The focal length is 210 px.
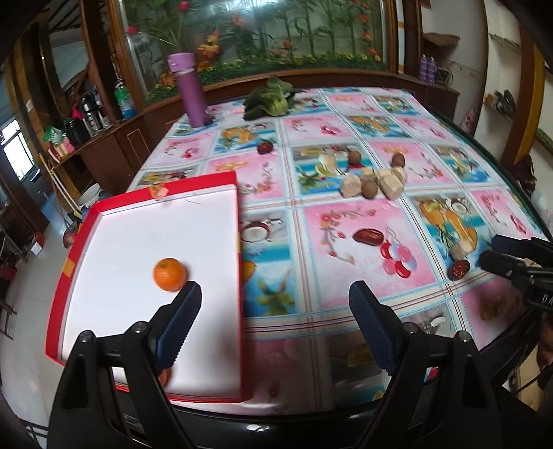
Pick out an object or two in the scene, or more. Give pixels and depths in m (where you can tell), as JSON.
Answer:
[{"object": "red box", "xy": [62, 276]}, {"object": "purple flask", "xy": [191, 90], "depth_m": 0.423}, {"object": "leafy green vegetable", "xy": [268, 100], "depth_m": 0.422}, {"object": "table", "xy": [432, 114], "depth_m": 0.444}]

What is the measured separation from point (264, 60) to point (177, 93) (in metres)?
0.595

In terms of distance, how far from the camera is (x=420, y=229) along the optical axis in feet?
0.670

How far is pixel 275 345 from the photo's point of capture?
152mm

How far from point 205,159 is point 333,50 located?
1317 mm

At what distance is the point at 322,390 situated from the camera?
12.1 cm

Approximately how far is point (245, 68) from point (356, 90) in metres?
0.896

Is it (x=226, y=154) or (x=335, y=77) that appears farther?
(x=335, y=77)

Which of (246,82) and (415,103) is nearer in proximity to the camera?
(415,103)

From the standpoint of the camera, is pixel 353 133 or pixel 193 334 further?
pixel 353 133

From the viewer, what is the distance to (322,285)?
0.183 m

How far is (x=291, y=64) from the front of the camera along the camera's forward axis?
41.27 inches

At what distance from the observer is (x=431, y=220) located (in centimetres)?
21.0

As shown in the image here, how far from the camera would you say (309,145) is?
13.52 inches

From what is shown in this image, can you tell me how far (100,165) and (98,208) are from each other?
1.387m

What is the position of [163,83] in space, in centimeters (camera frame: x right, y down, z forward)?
(-72.5, -94.9, 102.2)

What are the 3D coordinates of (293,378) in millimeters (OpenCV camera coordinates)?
(15, 114, 131)

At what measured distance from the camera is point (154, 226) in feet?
0.823
